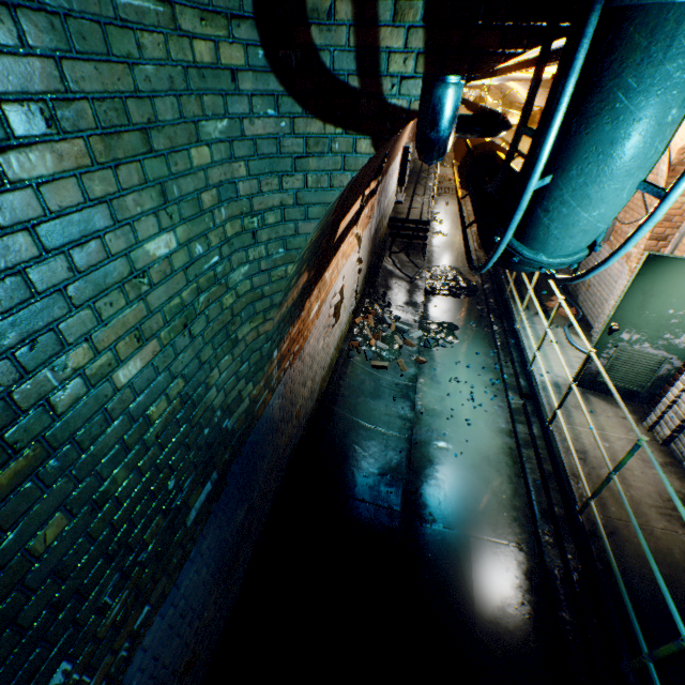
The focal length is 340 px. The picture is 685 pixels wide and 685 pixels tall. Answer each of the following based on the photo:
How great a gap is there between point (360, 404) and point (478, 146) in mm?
3978

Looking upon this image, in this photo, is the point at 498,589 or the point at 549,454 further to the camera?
the point at 549,454

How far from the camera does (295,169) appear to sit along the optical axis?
1.96 meters

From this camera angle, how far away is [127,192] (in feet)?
4.04

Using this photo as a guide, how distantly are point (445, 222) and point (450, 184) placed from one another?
752 centimetres

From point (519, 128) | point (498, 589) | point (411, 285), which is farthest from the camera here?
point (411, 285)

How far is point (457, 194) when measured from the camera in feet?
13.4

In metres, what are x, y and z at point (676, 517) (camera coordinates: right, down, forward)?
(3.56, 1.86, 3.64)

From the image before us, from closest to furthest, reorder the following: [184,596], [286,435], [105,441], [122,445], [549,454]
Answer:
[105,441] → [122,445] → [184,596] → [286,435] → [549,454]

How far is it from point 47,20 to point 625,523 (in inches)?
210

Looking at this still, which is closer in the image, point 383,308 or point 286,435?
point 286,435

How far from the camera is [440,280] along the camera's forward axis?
10.1 m

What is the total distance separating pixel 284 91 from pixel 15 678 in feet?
8.35

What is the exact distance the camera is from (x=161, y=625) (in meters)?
1.88

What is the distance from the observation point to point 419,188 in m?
15.2

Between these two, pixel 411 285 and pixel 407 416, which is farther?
pixel 411 285

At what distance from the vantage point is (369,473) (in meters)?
4.86

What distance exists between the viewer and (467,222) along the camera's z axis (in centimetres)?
1482

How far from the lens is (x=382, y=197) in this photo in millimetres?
8789

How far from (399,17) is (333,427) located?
14.9ft

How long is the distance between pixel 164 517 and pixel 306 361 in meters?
2.39

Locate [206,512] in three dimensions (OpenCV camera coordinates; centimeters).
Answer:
(-87, 108, 218)

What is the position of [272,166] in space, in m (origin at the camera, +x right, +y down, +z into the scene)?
(-0.39, -0.98, 1.91)
